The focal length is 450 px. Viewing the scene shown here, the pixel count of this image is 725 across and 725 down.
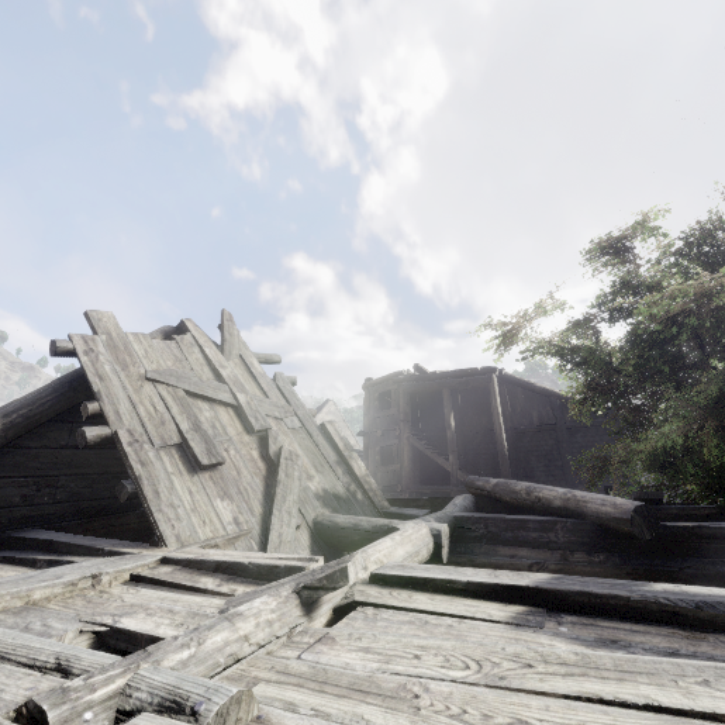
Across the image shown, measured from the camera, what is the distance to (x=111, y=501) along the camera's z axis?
22.1 ft

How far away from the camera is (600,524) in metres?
6.27

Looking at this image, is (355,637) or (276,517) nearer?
(355,637)

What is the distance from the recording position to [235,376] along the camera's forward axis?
7470 mm

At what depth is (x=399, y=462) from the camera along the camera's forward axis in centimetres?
2270

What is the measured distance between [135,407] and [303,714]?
4815 mm

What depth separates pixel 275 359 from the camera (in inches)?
354

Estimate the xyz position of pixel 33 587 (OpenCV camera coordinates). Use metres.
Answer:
(-2.34, 1.60, 3.23)

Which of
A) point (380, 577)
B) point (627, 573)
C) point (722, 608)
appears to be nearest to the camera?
point (722, 608)

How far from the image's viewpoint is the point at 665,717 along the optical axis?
1.68m

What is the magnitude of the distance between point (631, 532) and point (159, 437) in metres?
5.99

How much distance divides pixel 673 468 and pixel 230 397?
9.26 meters

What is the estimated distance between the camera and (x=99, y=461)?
6598 millimetres

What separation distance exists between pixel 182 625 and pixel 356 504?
4544mm

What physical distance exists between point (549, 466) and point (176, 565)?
2070 cm

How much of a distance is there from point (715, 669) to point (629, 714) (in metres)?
0.53

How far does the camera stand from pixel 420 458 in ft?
79.3

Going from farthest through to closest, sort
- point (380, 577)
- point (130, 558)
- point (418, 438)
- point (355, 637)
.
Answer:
point (418, 438), point (130, 558), point (380, 577), point (355, 637)

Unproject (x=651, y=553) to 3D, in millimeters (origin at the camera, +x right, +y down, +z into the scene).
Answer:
(3833, 2552, 6109)

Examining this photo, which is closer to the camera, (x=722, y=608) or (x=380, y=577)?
(x=722, y=608)

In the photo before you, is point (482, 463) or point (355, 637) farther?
point (482, 463)

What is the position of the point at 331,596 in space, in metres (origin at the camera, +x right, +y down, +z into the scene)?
(-0.21, 1.59, 3.11)

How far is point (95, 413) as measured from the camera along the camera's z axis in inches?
211
